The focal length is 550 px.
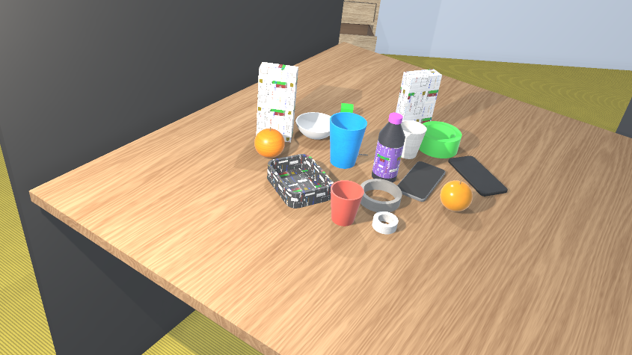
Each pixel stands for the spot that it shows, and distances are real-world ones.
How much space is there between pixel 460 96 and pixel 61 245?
1.20m

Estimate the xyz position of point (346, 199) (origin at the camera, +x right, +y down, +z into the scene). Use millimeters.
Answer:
(60, 44, 1086)

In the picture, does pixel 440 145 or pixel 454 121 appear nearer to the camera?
pixel 440 145

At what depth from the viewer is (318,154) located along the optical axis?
1357 mm

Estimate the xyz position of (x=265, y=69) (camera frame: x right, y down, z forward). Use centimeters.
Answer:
(-11.6, -25.1, 128.6)

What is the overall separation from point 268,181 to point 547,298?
0.62 m

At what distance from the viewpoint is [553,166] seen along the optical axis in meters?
1.42

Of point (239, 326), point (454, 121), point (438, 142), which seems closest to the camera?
point (239, 326)

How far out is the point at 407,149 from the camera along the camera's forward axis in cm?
135.9

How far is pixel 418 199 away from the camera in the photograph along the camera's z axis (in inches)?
48.51

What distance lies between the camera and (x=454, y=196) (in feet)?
3.86

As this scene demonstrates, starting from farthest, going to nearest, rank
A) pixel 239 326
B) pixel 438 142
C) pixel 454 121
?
pixel 454 121 → pixel 438 142 → pixel 239 326

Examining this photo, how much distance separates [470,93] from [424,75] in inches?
16.82

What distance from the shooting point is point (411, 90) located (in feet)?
4.52

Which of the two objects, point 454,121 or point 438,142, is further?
point 454,121

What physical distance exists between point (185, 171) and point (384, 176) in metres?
0.45

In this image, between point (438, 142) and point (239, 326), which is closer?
point (239, 326)

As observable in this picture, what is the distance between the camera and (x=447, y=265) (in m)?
1.07

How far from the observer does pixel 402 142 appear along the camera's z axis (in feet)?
4.02

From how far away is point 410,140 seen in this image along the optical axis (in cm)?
134.1

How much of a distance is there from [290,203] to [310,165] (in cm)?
14.1

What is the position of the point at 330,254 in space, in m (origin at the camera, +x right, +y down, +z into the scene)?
(0.029, 0.148, 1.063)

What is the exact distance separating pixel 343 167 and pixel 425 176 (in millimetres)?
196
